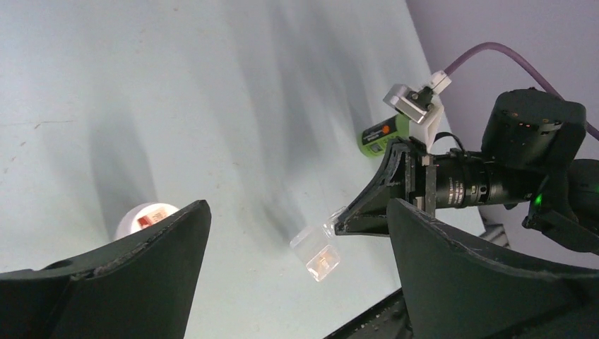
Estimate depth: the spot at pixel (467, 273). 7.9 centimeters
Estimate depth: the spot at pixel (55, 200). 26.9 centimeters
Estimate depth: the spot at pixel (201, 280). 32.2 centimeters
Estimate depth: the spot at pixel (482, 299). 7.2 centimeters
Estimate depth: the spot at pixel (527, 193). 30.2 centimeters
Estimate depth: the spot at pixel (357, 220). 34.2 centimeters
